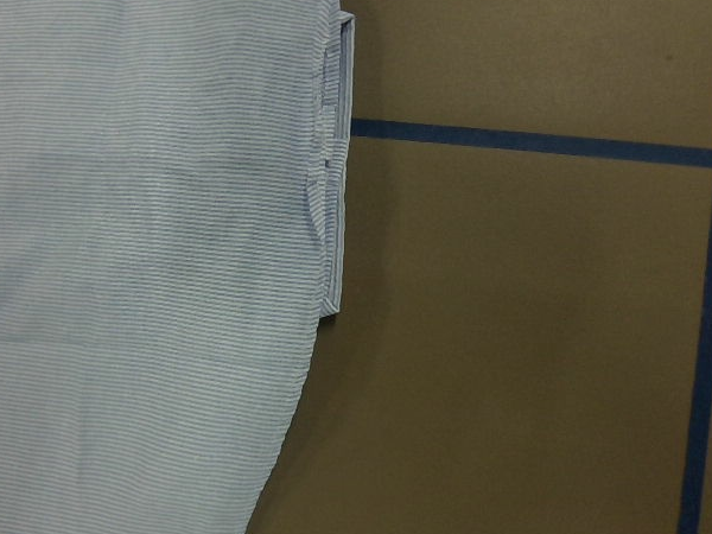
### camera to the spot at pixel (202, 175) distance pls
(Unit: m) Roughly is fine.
0.29 meters

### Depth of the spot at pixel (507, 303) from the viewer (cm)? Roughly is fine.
29 centimeters

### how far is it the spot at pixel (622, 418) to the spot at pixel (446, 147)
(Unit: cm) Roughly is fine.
17 centimeters

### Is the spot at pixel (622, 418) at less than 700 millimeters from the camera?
Yep

